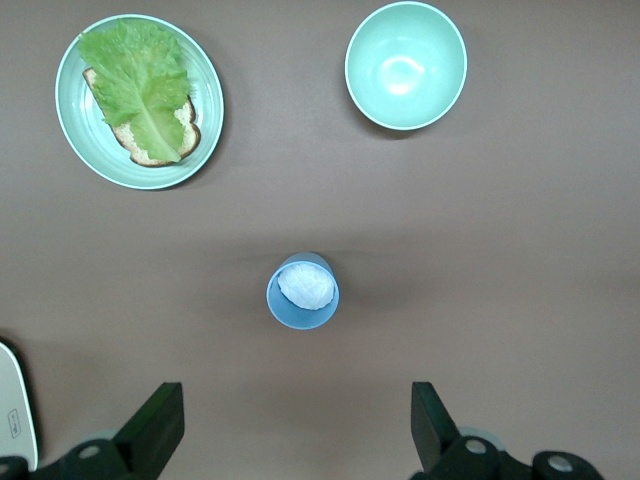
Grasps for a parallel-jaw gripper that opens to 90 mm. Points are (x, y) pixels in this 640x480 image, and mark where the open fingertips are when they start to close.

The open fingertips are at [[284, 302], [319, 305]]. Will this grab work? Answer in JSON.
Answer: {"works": false, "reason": "too_narrow"}

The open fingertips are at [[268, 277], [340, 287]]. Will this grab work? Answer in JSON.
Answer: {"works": true}

